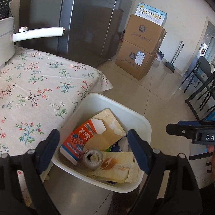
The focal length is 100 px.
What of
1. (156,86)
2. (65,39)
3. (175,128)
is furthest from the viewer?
(156,86)

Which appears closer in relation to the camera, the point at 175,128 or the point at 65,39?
the point at 175,128

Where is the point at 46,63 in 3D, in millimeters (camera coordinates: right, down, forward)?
(-186, -138, 252)

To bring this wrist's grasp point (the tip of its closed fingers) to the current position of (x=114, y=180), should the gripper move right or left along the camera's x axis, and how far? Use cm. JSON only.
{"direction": "right", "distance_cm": 4.4}

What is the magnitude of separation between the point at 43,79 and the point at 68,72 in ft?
0.24

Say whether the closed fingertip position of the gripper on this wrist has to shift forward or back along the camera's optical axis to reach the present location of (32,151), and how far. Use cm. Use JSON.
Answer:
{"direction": "back", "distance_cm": 7.0}

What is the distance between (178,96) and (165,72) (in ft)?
2.07

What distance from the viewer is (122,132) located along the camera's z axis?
0.34 meters

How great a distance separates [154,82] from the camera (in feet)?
3.60

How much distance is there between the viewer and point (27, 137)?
0.12m

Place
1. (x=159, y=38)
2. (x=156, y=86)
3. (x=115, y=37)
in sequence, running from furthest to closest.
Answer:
(x=156, y=86)
(x=115, y=37)
(x=159, y=38)

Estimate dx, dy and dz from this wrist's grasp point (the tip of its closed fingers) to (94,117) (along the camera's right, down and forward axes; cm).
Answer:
(-2.1, 0.1, 18.4)

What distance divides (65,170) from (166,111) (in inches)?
36.41

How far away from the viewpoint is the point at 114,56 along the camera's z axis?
1.16 metres

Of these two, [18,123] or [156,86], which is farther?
[156,86]

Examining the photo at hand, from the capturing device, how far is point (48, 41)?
39.2 centimetres

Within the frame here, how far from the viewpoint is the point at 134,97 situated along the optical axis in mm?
782

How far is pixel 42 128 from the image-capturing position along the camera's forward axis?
0.458 ft

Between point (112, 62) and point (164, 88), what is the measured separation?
0.71 m

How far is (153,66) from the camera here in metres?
1.49

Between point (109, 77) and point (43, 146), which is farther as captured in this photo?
point (109, 77)

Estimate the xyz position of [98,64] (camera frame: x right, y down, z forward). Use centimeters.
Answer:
(-7.2, -37.3, 82.1)

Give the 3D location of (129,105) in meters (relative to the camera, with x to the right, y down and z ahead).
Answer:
(0.156, -0.013, 0.704)

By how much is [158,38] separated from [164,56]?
1.74m

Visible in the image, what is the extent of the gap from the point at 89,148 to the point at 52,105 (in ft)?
0.63

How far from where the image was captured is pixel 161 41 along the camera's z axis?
0.75 m

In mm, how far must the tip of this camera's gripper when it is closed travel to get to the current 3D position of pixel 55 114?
83
